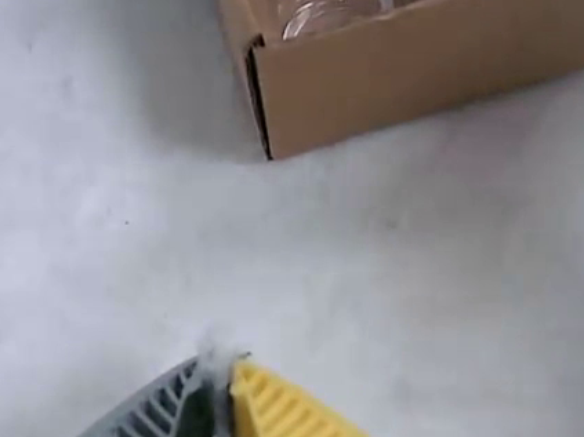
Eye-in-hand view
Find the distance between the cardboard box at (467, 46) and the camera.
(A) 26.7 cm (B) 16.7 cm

B

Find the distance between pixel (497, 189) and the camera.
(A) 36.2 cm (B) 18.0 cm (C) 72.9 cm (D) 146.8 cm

B

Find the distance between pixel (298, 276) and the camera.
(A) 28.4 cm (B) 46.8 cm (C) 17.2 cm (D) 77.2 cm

C

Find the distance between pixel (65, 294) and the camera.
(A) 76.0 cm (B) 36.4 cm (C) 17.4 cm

C

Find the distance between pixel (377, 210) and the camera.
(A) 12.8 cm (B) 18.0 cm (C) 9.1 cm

B

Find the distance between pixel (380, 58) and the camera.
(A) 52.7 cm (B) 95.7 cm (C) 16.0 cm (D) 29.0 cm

C

